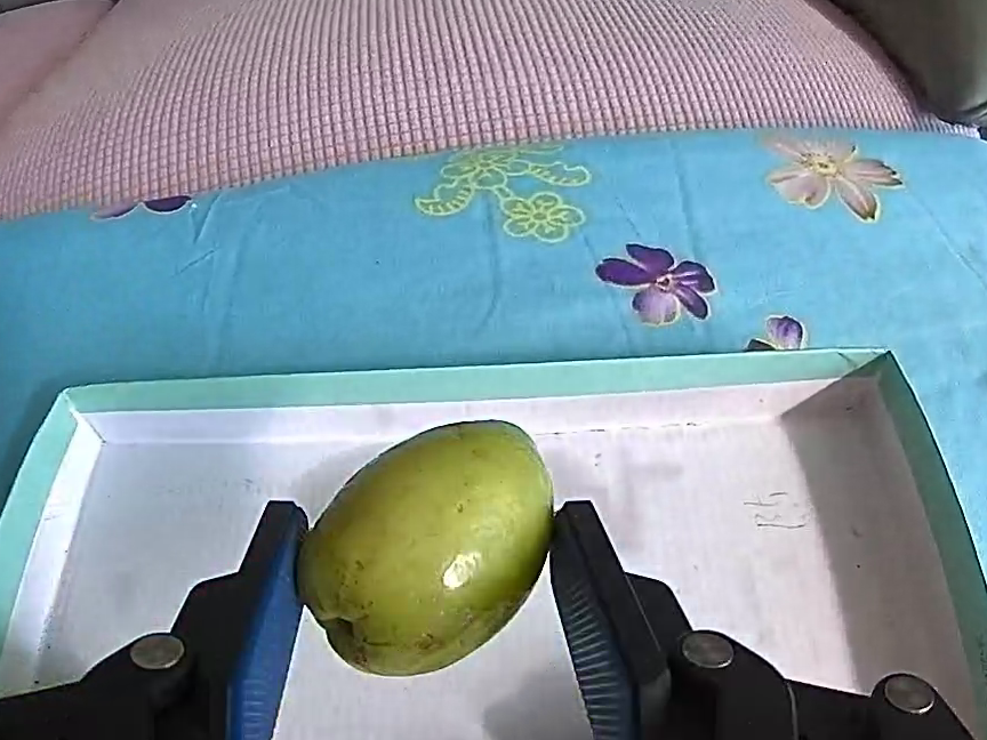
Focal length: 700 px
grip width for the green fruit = 4.6 centimetres
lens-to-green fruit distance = 10.6 centimetres
